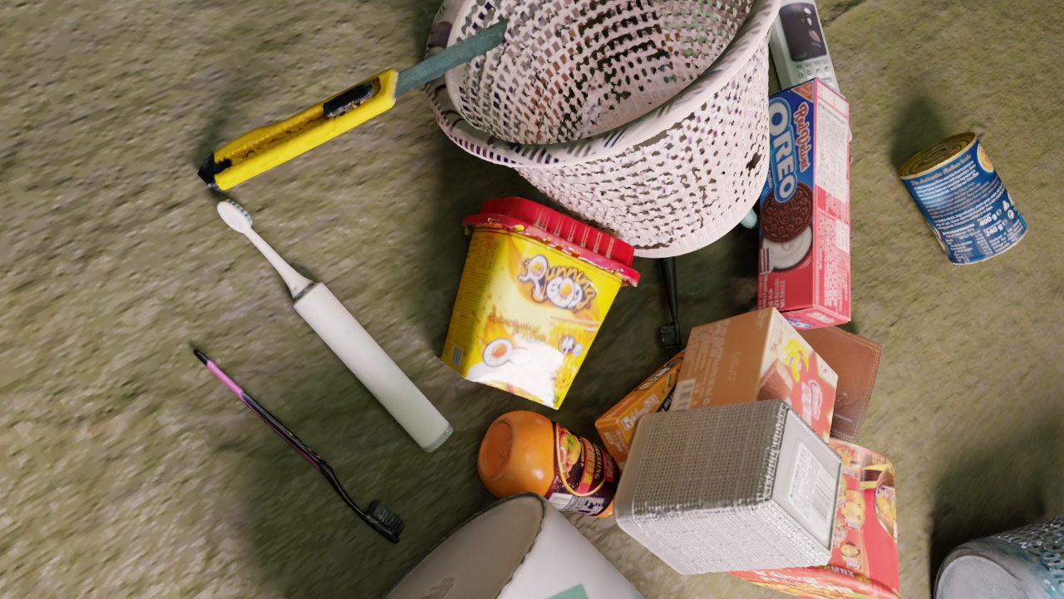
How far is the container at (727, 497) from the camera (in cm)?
50.3
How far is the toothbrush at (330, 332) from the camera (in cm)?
52.4
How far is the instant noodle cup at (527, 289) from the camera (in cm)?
54.3
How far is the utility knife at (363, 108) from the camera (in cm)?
48.2
